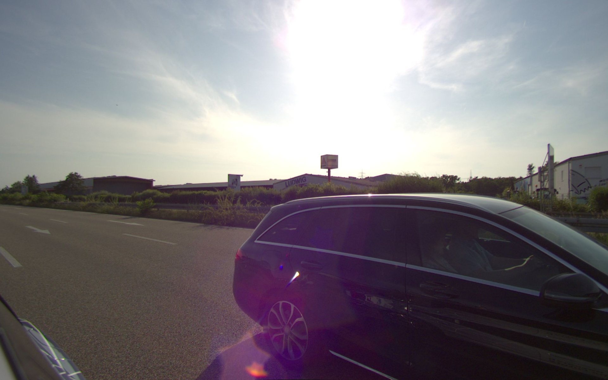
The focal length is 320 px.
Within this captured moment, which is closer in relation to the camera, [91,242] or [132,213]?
[91,242]

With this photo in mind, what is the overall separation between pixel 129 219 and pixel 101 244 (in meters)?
10.3

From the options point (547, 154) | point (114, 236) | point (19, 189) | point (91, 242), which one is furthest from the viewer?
point (19, 189)

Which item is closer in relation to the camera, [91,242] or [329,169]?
[91,242]

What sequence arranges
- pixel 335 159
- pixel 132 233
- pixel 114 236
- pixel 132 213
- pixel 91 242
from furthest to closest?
pixel 335 159
pixel 132 213
pixel 132 233
pixel 114 236
pixel 91 242

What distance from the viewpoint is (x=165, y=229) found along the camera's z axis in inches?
540

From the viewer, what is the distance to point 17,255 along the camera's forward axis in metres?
7.98

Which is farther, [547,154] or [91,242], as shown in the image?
[547,154]

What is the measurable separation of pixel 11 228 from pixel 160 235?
30.1 ft

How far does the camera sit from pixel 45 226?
1612 centimetres

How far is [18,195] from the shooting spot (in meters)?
61.8

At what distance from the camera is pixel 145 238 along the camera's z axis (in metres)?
10.6

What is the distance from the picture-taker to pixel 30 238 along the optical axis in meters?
11.4

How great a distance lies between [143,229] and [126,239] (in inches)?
134

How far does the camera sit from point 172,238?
35.1 ft

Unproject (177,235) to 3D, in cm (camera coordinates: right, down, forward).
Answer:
(-443, 166, 1147)

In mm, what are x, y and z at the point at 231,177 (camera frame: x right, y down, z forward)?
(-14946, -2451, 69181)

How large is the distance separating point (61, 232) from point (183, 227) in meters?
4.64

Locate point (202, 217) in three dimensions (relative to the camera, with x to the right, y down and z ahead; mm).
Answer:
(-5247, 1496, 17205)

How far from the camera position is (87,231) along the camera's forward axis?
13366 millimetres

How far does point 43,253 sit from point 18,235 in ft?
19.6

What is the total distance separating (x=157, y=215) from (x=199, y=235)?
398 inches

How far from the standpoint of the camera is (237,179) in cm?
7046
